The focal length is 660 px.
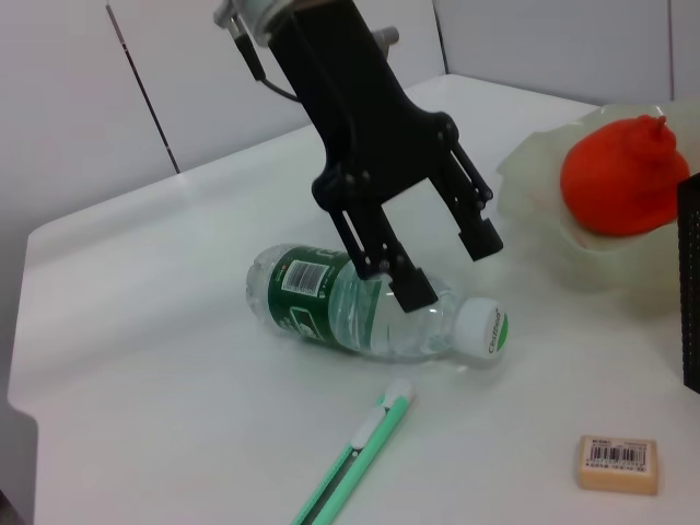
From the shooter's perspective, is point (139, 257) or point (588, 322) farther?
point (139, 257)

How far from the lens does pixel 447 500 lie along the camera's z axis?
0.305m

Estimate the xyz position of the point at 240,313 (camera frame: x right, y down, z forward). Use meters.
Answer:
(-0.090, 0.038, 0.507)

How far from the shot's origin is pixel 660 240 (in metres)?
0.355

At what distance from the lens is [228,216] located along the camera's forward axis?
2.267 feet

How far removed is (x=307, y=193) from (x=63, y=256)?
0.879ft

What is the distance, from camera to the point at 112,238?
715 mm

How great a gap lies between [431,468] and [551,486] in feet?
0.187

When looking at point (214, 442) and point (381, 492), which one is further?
point (214, 442)

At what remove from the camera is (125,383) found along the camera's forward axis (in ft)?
1.515

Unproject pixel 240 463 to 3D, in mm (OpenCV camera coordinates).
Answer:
(-64, 108, 363)

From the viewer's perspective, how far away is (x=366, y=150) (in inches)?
12.72

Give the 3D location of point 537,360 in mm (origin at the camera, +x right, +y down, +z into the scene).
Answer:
(101, 54, 374)

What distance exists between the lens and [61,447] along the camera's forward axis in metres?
0.416

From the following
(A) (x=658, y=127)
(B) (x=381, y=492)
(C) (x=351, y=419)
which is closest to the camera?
(B) (x=381, y=492)

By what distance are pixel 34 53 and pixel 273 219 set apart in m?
0.371

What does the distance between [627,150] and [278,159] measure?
0.469 meters

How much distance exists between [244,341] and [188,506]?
0.470 feet

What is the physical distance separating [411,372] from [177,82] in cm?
59.8

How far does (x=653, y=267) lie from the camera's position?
379 millimetres

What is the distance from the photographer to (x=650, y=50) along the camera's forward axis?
0.606 m

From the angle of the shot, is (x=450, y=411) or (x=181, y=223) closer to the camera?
(x=450, y=411)

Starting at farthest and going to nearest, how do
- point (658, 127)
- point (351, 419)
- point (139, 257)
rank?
point (139, 257)
point (658, 127)
point (351, 419)
